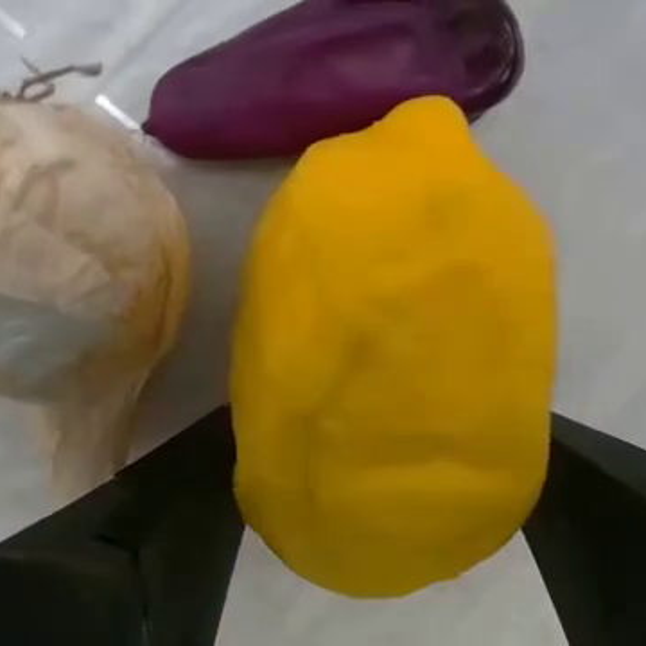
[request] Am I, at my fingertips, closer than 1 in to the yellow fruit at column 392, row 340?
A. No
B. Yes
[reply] A
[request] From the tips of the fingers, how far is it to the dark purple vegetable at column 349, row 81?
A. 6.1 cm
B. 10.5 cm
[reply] A
